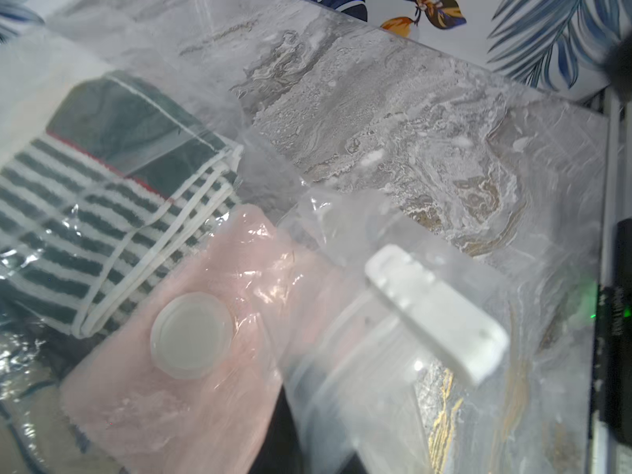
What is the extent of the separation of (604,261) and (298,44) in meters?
0.420

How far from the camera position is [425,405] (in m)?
0.218

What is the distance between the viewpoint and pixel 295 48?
0.348 meters

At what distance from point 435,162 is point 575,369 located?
214mm

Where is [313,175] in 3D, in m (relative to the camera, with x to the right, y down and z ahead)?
(-0.003, -0.063, 0.282)

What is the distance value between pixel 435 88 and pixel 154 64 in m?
0.360

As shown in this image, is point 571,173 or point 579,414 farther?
point 571,173

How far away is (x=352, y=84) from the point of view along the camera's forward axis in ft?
1.092

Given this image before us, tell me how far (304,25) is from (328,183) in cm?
24.8

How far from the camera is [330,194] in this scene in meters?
0.275

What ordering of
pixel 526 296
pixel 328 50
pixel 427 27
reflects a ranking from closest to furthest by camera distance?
1. pixel 526 296
2. pixel 328 50
3. pixel 427 27

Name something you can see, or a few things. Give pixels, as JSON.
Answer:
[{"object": "round valve", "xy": [192, 334]}, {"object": "white slider clip", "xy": [434, 312]}, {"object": "striped towel", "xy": [58, 230]}]

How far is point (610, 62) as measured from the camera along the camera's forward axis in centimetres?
34.6

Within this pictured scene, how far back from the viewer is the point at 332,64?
34.3 centimetres

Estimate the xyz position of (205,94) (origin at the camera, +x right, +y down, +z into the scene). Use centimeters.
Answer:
(-13.3, -16.1, 30.9)

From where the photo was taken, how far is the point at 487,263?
0.862ft

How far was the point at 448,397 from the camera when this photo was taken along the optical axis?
0.726 ft

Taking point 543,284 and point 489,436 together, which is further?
point 543,284
